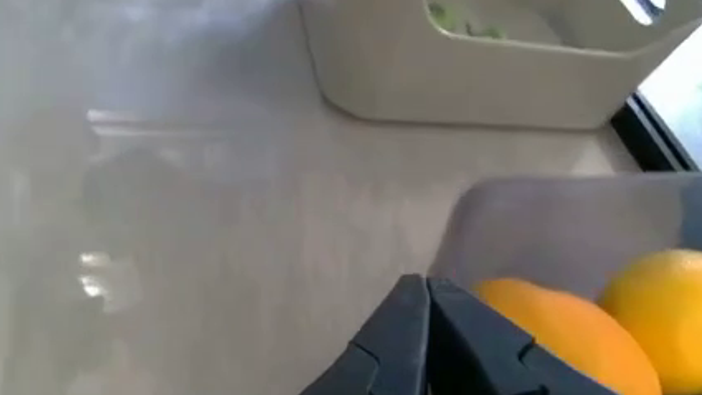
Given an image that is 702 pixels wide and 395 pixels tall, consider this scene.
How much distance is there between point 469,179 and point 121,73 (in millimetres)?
168

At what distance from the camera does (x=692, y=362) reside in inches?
6.29

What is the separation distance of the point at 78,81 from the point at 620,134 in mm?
289

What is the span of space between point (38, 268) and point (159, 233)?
0.128 ft

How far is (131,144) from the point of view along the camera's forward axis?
22.3 cm

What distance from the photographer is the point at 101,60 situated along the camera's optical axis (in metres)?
0.249

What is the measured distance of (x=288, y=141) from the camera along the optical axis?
24.5 centimetres

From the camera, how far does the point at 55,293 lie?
0.580ft

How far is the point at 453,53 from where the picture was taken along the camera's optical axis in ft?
0.764

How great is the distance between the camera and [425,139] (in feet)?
0.880

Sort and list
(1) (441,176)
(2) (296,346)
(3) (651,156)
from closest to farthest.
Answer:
(2) (296,346)
(1) (441,176)
(3) (651,156)

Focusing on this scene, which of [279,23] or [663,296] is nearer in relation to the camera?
[663,296]

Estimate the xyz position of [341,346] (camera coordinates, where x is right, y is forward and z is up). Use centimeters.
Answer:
(-0.3, 18.8, -5.2)

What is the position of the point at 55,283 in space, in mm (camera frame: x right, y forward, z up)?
(-96, 179, -28)

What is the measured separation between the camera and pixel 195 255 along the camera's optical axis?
19.7 cm

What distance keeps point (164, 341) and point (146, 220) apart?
4.9cm

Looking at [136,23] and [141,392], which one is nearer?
[141,392]

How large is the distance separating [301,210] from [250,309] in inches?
1.95

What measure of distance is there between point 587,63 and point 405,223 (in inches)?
4.80

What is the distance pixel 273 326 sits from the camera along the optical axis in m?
0.187

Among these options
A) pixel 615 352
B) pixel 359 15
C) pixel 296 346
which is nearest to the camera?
pixel 615 352

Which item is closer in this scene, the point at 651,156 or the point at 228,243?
the point at 228,243

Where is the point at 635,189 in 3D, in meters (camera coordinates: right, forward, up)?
(0.091, 0.166, 0.003)
